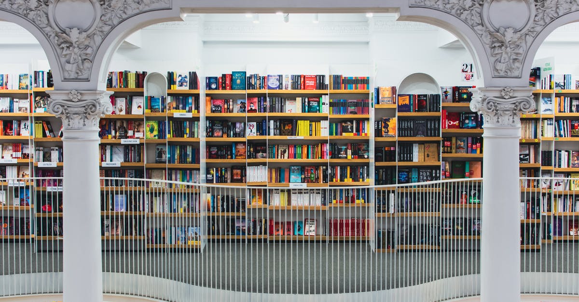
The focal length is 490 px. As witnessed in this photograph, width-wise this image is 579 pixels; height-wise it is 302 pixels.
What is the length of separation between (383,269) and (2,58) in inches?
250

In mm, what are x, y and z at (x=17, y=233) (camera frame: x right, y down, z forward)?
(-3971, 1205, 7121)

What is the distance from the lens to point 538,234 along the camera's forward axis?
668 centimetres

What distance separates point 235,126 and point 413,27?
116 inches

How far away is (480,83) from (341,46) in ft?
11.0

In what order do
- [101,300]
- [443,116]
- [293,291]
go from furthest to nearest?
[443,116]
[293,291]
[101,300]

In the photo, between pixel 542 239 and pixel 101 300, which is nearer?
pixel 101 300

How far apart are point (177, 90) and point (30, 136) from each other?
2238mm

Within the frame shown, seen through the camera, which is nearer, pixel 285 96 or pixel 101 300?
pixel 101 300

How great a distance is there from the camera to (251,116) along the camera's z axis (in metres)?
6.95

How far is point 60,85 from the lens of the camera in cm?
414

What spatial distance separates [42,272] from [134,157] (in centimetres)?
211

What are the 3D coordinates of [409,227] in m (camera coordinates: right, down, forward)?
(1.71, 1.08, 6.93)

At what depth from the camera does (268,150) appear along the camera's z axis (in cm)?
704

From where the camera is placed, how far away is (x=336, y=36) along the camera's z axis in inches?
285

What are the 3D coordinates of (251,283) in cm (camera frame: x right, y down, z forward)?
(-38, 132, 485)

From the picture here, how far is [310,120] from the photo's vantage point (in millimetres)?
7027

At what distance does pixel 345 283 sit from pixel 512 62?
2.74 metres

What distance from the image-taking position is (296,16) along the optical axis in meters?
7.17

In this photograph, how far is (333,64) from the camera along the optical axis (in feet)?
23.9

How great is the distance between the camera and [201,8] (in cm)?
414

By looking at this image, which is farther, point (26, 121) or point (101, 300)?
point (26, 121)

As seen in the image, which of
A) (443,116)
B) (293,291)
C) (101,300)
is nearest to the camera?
(101,300)
